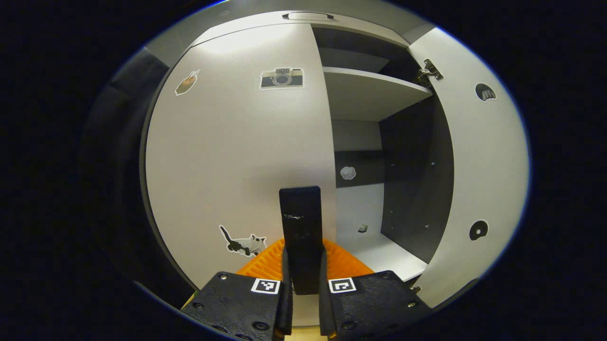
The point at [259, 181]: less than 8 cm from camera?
No.
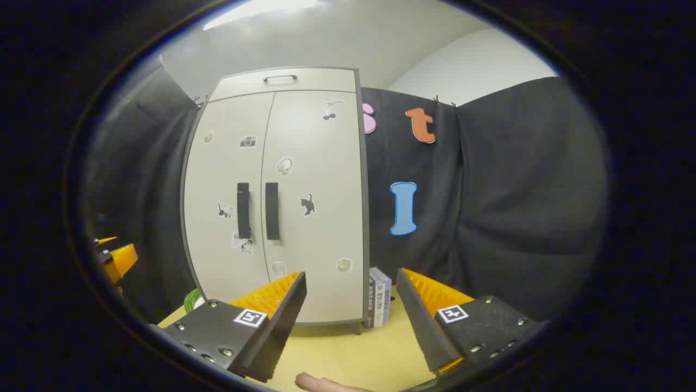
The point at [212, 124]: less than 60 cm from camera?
Yes.
